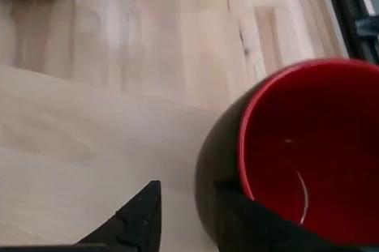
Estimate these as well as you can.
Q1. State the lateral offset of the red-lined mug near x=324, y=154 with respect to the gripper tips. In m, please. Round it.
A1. 0.08 metres right

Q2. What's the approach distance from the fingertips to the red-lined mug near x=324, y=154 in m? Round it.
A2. ~0.04 metres

